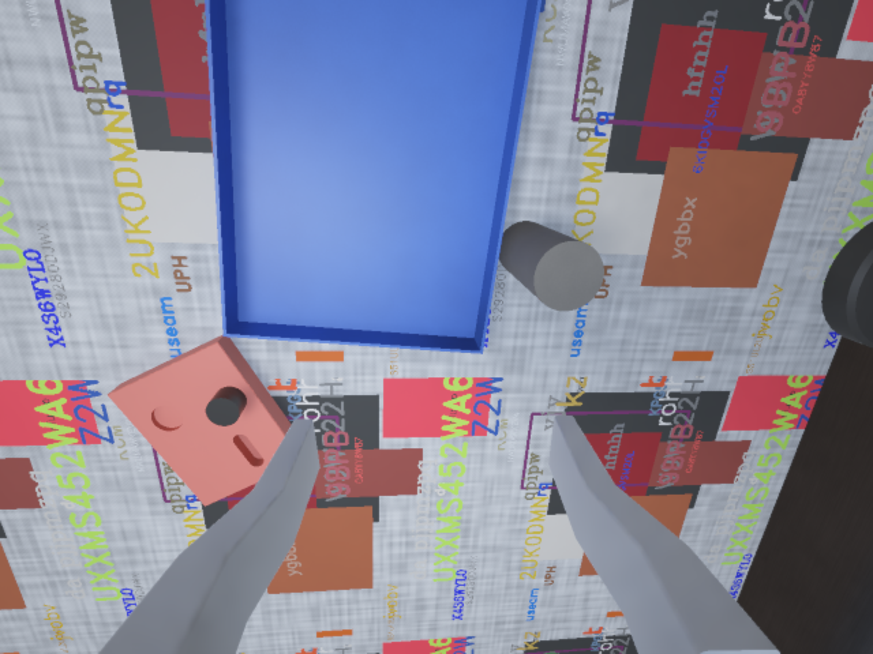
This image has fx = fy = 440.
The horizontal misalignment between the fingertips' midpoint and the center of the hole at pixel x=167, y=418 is 0.158 m.
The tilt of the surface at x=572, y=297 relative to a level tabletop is 0°.
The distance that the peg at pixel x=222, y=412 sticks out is 0.014 m.
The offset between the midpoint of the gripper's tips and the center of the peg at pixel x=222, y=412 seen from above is 0.119 m.
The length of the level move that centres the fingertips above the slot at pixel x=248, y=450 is 0.134 m.
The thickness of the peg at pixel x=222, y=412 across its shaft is 0.018 m.
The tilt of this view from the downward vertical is 21°.
